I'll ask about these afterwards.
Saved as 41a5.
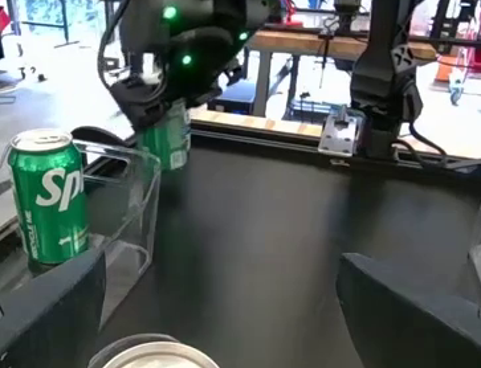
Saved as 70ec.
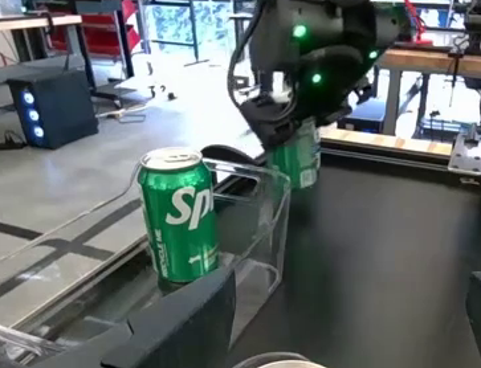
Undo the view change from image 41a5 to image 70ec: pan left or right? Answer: Right
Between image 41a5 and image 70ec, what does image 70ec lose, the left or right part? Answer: Right
